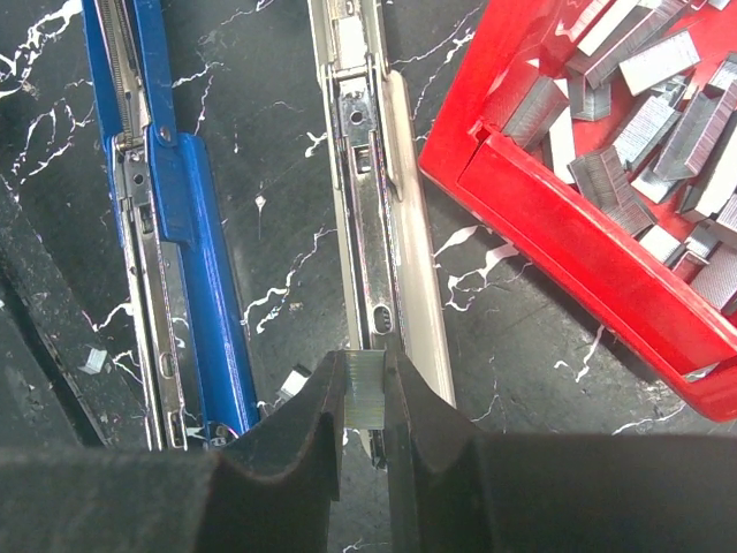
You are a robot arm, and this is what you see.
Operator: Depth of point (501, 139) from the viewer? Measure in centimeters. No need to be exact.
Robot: 14
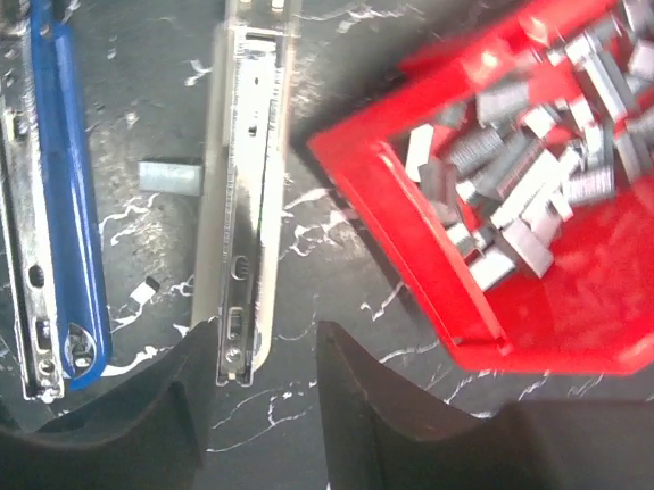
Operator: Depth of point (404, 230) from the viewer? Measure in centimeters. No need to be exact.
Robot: 19
